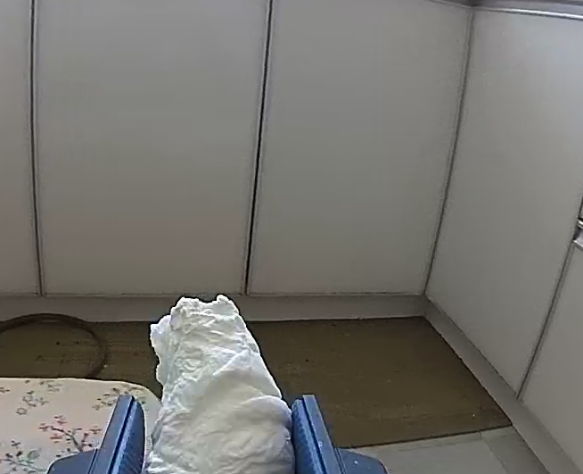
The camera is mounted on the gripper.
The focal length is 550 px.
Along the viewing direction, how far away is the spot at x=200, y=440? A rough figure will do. 11 centimetres.
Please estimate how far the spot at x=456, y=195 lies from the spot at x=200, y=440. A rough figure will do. 104 centimetres.
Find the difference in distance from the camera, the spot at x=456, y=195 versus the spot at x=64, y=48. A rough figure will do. 25 centimetres.
